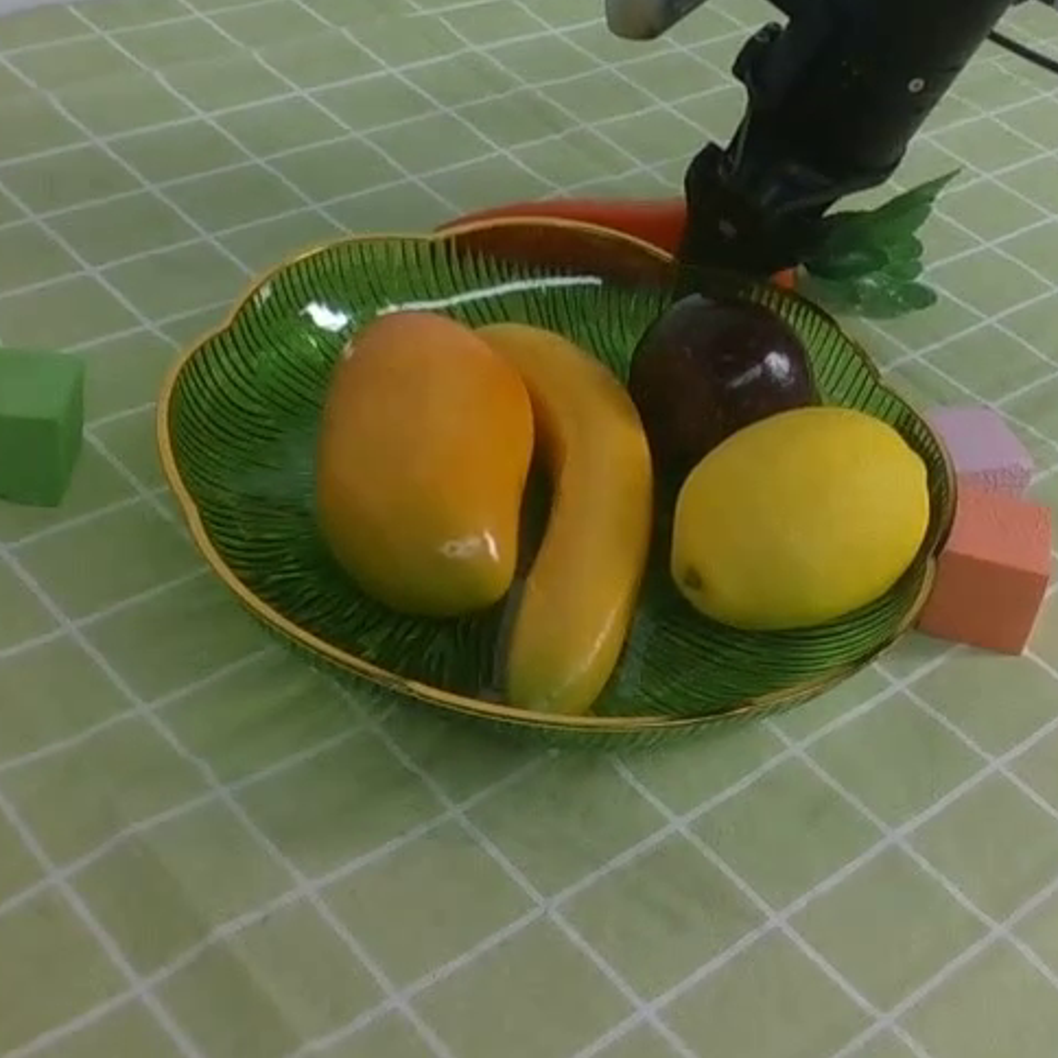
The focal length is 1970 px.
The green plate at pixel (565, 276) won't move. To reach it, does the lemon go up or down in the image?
up
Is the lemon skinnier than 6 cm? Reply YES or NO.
NO
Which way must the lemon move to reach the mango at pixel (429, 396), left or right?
left
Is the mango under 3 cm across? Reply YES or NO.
NO
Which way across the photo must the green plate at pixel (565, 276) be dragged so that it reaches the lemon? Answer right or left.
right
